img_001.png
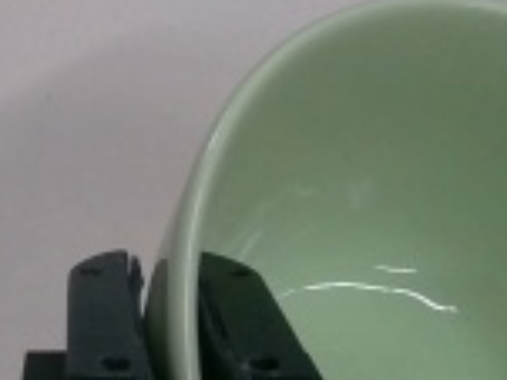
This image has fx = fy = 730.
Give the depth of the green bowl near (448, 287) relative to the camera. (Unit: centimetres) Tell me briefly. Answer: In camera coordinates, the green bowl near (448, 287) has a depth of 15.2 centimetres.
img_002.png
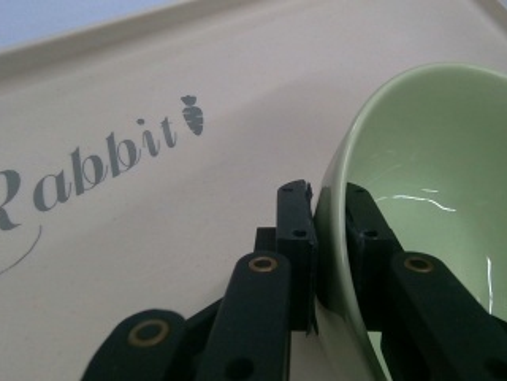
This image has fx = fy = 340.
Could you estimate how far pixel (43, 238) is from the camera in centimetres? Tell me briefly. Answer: Along the camera's viewing axis, pixel (43, 238) is 11.6 centimetres out.
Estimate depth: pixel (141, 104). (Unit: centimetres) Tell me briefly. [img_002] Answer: Pixel (141, 104) lies at roughly 14.4 centimetres from the camera.
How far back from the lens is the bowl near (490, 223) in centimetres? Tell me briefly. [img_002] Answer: The distance between the lens and the bowl near (490, 223) is 12.8 centimetres.
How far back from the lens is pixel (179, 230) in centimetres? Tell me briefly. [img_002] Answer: The distance from the camera to pixel (179, 230) is 12.7 centimetres.
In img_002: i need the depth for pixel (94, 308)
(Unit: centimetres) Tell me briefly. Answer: The estimated depth of pixel (94, 308) from the camera is 11.1 centimetres.
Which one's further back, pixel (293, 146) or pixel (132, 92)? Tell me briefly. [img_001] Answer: Of pixel (293, 146) and pixel (132, 92), the one farther from the camera is pixel (132, 92).
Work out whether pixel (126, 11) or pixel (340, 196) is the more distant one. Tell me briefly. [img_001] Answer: Looking at pixel (126, 11) and pixel (340, 196), the one further back is pixel (126, 11).
